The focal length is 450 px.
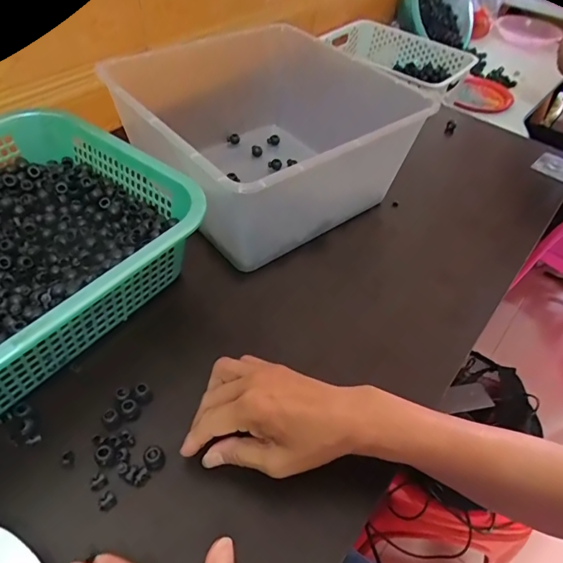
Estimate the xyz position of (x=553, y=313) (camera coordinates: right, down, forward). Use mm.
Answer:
(884, 104, 1455)

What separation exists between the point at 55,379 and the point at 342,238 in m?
0.363

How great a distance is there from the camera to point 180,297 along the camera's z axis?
1.629 feet

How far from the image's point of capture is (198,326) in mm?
486

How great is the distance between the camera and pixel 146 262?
16.22 inches

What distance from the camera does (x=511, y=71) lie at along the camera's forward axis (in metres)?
1.115

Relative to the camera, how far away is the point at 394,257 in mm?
554

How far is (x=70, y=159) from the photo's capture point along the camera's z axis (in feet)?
1.774

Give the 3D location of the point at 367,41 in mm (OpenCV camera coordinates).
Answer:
(200, -556, 1039)

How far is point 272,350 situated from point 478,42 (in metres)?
1.142

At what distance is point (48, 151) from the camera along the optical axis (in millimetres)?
535

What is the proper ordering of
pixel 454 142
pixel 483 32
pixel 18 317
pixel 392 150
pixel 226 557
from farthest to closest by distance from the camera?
1. pixel 483 32
2. pixel 454 142
3. pixel 392 150
4. pixel 18 317
5. pixel 226 557

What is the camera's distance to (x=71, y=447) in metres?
0.371

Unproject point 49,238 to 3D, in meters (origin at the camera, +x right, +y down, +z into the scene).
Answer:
(-0.245, -0.046, 0.471)

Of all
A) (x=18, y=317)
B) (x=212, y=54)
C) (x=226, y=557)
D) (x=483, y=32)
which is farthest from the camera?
(x=483, y=32)

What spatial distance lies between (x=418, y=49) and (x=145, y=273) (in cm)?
87.6

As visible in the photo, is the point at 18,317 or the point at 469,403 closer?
the point at 18,317

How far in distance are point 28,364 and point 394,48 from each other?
997 mm

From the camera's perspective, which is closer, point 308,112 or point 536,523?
point 536,523

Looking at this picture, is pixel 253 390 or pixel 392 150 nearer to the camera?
pixel 253 390

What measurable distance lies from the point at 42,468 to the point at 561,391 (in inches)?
54.90

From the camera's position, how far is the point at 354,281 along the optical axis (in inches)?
20.77

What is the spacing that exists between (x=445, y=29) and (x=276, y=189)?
3.289 feet
